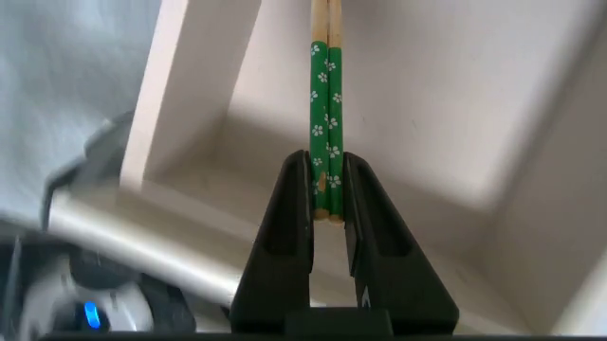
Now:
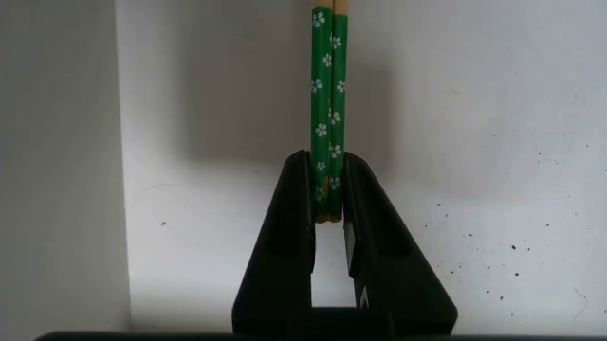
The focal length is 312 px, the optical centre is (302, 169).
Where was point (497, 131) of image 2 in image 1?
[417, 65]
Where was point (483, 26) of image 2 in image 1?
[420, 15]
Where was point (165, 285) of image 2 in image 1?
[247, 99]
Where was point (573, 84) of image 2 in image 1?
[455, 52]
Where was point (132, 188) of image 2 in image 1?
[250, 46]
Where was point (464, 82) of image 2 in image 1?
[407, 38]
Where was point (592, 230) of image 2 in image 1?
[452, 127]
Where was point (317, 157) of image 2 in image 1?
on the gripper
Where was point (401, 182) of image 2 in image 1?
[368, 77]
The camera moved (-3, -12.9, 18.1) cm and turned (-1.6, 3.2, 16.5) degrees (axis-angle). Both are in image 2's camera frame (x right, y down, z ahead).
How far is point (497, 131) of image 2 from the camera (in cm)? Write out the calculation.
Match in image 1: (417, 65)
Lens distortion: small
Corrected for the turn = (417, 65) rotated by (1.6, -3.2, -16.5) degrees = (364, 31)
Parallax in x = 364 - 497 = -133 px
Pixels from centre = 364 - 302 = 62 px
Depth = (focal length * move right - pixels from centre * move ahead) / parallax = (312 * (-3) - 62 * 18.1) / (-133) = (-936 - 1122.2) / (-133) = -2058.2 / (-133) = 15.5 cm
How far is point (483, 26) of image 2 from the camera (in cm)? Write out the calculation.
Match in image 1: (420, 15)
Lens distortion: small
Corrected for the turn = (420, 15) rotated by (1.6, -3.2, -16.5) degrees = (353, -18)
Parallax in x = 353 - 483 = -130 px
Pixels from centre = 353 - 302 = 51 px
Depth = (focal length * move right - pixels from centre * move ahead) / parallax = (312 * (-3) - 51 * 18.1) / (-130) = (-936 - 923.1) / (-130) = -1859.1 / (-130) = 14.3 cm
